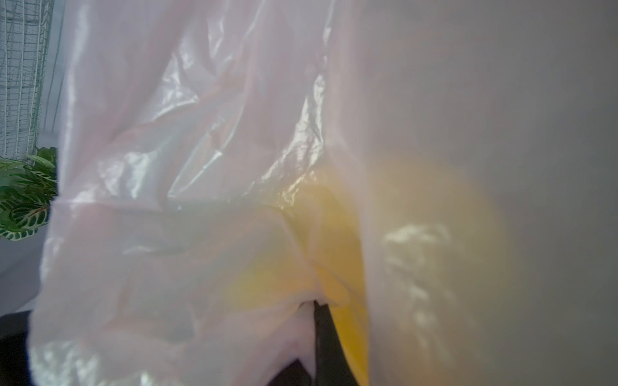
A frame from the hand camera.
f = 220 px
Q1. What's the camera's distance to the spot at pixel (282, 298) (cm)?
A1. 11.2 cm from the camera.

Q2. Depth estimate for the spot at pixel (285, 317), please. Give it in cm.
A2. Looks like 7.9 cm.

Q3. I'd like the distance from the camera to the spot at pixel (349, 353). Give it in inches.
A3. Depth: 5.3 in.

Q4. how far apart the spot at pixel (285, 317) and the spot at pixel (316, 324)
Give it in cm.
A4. About 1.2 cm apart.

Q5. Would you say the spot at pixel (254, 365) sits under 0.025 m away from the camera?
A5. No

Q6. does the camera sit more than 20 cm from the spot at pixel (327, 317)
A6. No

